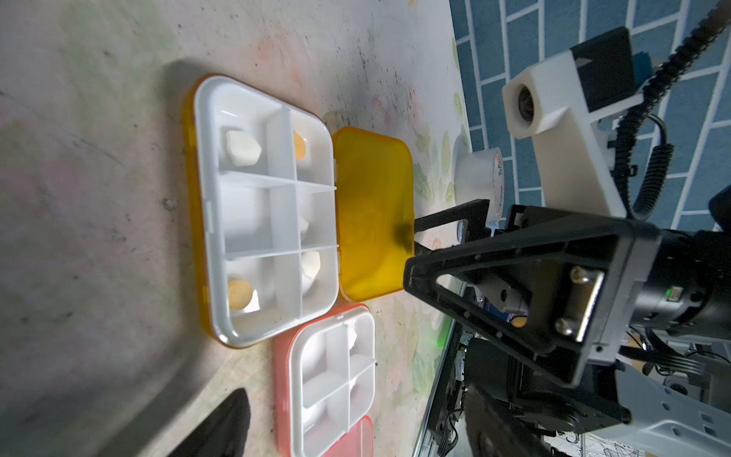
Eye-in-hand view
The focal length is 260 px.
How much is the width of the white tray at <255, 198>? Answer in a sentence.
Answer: I'd say 56 mm.
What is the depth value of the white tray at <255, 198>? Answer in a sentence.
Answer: The camera is 105 mm from the white tray at <255, 198>.
